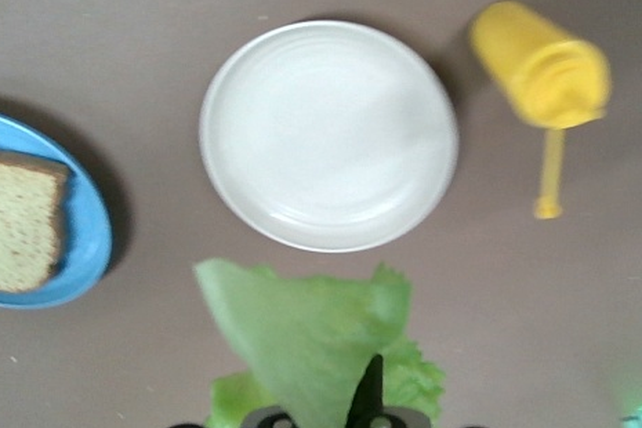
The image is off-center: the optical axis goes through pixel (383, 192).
Operator: What is the camera-relative position of the yellow squeeze bottle, in cm, with the axes x right, y down, z forward?
Robot: 8.5, -5.8, 26.8
